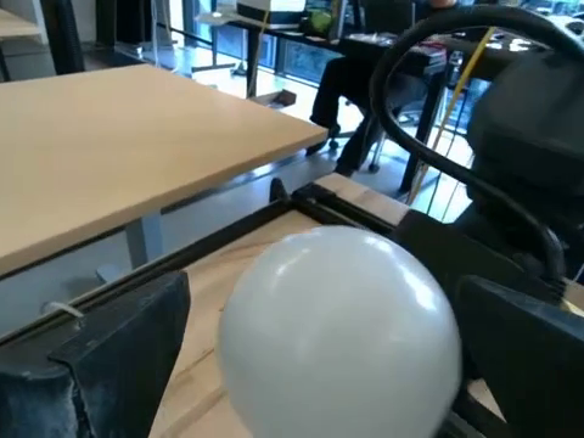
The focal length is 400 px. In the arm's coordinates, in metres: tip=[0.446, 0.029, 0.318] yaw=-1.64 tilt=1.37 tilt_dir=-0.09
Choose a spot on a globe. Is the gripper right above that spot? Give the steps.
Globe: at (340, 324)
Going straight down, the gripper lands: below the picture
Error right in the picture: about 0.004 m
Error up in the picture: about -0.018 m (measured in the arm's xy plane; from this camera angle, the point appears above the landing spot)
Picture right, in the arm's axes = (cos(yaw), sin(yaw)) = (cos(-1.64), sin(-1.64)) = (-0.069, -0.998)
Picture up, in the arm's axes = (-sin(yaw), cos(yaw)) = (0.998, -0.069)
Move = error right * picture right + error up * picture up = 0.004 * (-0.069, -0.998) + (-0.018) * (0.998, -0.069) = (-0.018, -0.003) m
New position = tip + move = (0.446, 0.029) + (-0.018, -0.003) = (0.428, 0.026) m
Length of the move = sqrt((-0.018)^2 + (-0.003)^2) = 0.018 m
Lined up (within 0.02 m)? 0.018 < 0.02, so yes
